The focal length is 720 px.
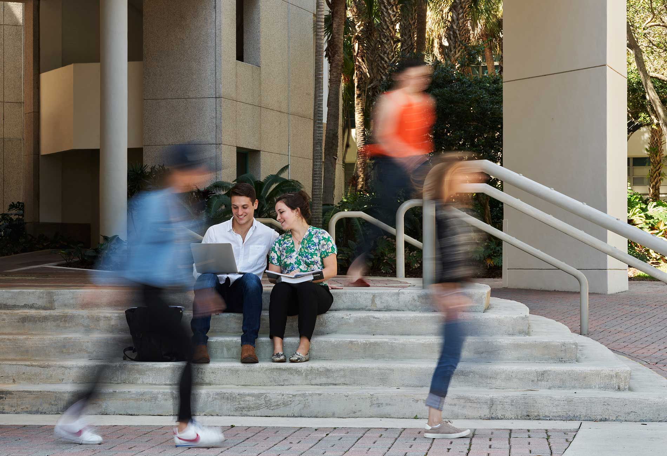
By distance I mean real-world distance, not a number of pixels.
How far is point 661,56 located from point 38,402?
24.5 meters

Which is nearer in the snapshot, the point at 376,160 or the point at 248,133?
the point at 376,160

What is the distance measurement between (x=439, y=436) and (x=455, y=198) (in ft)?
4.57

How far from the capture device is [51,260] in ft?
44.3

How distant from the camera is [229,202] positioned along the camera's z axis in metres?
13.2

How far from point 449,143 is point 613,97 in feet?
18.5

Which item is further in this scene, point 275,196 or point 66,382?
point 275,196

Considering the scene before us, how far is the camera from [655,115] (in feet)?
68.1

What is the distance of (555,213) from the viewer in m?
11.9

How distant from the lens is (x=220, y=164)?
15.0 metres

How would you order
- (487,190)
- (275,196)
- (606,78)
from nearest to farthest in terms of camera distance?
(487,190), (606,78), (275,196)

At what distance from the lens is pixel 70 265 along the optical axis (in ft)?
38.4

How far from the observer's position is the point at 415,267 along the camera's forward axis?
48.8ft

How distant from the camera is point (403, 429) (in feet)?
14.6

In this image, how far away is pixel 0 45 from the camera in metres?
18.6

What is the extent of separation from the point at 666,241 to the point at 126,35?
1003 centimetres

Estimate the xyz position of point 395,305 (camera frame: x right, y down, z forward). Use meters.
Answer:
(0.51, 0.64, 5.87)

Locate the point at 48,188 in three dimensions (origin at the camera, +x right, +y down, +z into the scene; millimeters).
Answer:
(-7393, -1024, 18594)

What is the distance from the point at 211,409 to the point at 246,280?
98cm

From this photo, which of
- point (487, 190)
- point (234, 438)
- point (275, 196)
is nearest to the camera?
point (234, 438)

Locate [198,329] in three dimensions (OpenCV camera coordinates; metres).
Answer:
(-0.99, 0.75, 5.26)

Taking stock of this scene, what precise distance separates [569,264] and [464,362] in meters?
7.40

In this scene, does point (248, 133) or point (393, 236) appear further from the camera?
point (248, 133)
